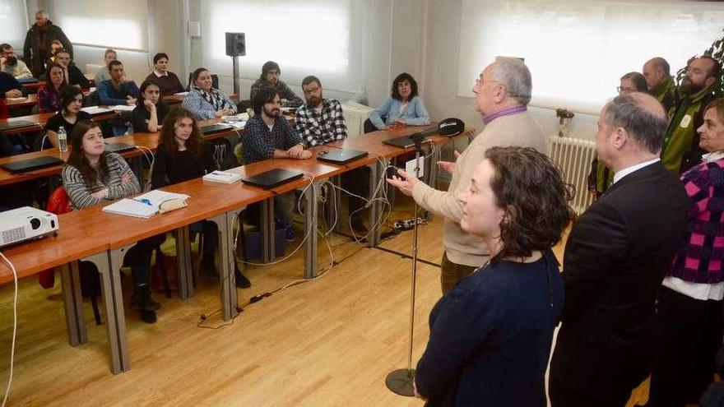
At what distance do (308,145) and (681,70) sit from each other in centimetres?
301

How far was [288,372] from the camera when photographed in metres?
3.18

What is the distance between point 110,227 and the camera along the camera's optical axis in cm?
308

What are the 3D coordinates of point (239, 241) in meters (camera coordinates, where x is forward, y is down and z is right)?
(4.75, 0.31, -0.99)

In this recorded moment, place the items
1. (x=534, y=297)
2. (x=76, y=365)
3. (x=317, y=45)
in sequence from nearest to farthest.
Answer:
1. (x=534, y=297)
2. (x=76, y=365)
3. (x=317, y=45)

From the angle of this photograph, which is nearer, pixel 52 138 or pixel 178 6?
pixel 52 138

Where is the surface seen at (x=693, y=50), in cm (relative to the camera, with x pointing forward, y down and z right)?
(500, -130, 281)

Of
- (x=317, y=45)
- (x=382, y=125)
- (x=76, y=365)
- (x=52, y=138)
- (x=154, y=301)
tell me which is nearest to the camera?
(x=76, y=365)

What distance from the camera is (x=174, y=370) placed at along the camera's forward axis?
3.16 metres

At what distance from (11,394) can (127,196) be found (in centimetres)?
130

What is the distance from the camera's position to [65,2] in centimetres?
1095

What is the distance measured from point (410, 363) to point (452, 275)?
77 cm

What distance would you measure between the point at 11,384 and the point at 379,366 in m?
1.90

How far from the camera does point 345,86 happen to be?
745 centimetres

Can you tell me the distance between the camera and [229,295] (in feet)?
12.1

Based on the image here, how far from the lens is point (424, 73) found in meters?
6.71

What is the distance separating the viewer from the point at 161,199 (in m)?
3.43

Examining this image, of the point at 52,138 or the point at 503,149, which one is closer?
the point at 503,149

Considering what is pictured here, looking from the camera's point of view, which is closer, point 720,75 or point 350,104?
point 720,75

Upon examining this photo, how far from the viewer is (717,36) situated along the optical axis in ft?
16.1

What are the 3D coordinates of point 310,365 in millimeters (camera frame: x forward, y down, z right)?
(3252, 895, -284)

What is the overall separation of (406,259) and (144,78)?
680cm

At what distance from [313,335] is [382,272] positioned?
1.06 meters
